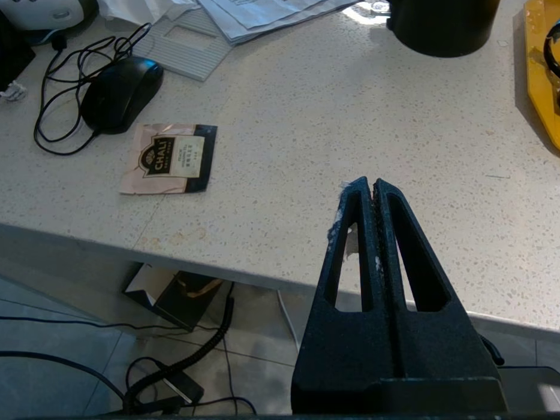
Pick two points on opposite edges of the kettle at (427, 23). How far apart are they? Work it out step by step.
Physical size ≈ 13.7 cm
Edge pixels: (387, 23), (492, 23)
Size in pixels = 492 − 387 = 105 px
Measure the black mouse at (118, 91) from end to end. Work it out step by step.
Physical size ≈ 11.2 cm
Edge pixels: (91, 128), (145, 58)
Size in pixels = √((145 − 91)² + (128 − 58)²) = 88 px
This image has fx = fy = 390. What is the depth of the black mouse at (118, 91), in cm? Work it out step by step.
Distance = focal length × physical size ÷ size in pixels = 390 × 11.2 ÷ 88 = 49.6 cm
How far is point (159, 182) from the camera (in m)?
0.409
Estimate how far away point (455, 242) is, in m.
0.367
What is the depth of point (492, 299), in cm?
33.8
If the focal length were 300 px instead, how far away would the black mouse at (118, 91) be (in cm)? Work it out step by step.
Distance = focal length × physical size ÷ size in pixels = 300 × 11.2 ÷ 88 = 38.2 cm
